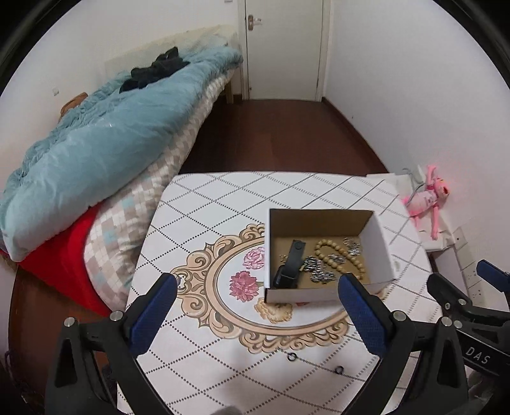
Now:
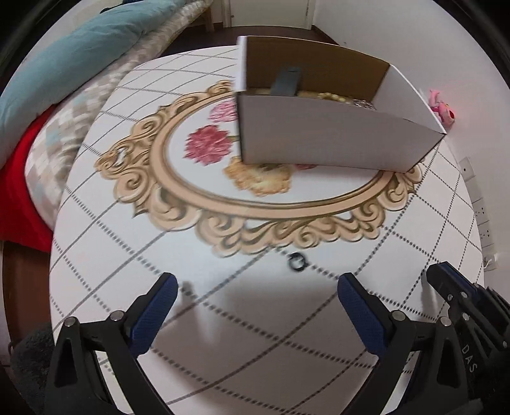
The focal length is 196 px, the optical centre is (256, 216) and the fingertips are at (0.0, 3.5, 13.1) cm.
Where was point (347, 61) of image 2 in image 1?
[340, 217]
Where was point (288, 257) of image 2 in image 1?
[287, 354]
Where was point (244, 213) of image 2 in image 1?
[265, 332]
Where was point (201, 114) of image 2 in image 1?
[238, 259]
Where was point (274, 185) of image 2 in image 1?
[282, 317]
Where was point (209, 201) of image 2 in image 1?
[246, 324]
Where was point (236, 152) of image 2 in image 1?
[261, 294]
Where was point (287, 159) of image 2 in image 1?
[291, 301]
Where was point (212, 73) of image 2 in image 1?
[242, 213]
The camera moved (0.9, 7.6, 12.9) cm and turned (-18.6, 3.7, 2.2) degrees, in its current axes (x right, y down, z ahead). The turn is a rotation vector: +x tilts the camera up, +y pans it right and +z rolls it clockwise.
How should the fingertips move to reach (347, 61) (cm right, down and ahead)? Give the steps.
Match in image 1: (340, 217)
Lens distortion: too large to triangulate
Depth by eye ≈ 14.8 cm
Right of the camera ≈ 10.2 cm
Down from the camera ≈ -17.3 cm
Offset = (right, down, depth) - fingertips = (10.2, -17.3, 14.8) - (0.0, 3.5, 13.1) = (10.2, -20.8, 1.7) cm
Would closing now pinch that exact spot? no
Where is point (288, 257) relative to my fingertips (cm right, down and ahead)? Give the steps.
Match in image 1: (287, 354)
Lens distortion: too large to triangulate
Depth by eye ≈ 13.4 cm
Right of the camera = (x - centre x) * depth / focal length = (288 - 256) * 13.4 / 196 = 2.2 cm
Down from the camera = (y - centre y) * depth / focal length = (257 - 216) * 13.4 / 196 = 2.8 cm
Offset = (right, down, depth) - fingertips = (2.2, 2.8, 13.4) - (0.0, 3.5, 13.1) = (2.2, -0.7, 0.3) cm
Would closing now pinch that exact spot? maybe
